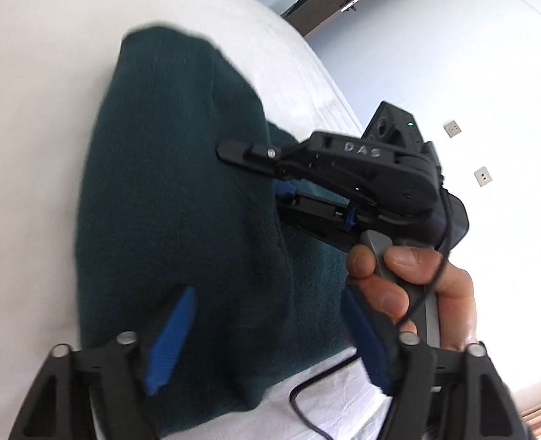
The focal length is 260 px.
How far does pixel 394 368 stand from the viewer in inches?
2.41

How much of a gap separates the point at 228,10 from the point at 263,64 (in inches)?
10.62

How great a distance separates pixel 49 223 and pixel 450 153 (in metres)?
1.553

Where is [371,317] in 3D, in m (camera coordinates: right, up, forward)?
(0.038, -0.037, 0.086)

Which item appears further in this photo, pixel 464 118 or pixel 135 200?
pixel 464 118

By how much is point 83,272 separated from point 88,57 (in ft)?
0.702

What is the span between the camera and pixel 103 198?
10.5 cm

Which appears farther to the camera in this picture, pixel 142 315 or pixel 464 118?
pixel 464 118

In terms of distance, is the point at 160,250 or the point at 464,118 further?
the point at 464,118

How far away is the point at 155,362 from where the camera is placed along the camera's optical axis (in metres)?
0.065

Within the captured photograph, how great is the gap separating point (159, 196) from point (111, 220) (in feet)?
0.091

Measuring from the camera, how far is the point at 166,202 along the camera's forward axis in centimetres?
12.2

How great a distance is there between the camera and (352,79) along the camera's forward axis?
1567 mm

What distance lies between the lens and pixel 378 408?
22.6 centimetres

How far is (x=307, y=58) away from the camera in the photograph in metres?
0.764

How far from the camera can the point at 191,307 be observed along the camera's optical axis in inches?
4.31

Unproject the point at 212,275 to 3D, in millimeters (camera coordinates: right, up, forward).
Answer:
(-31, -30, 130)
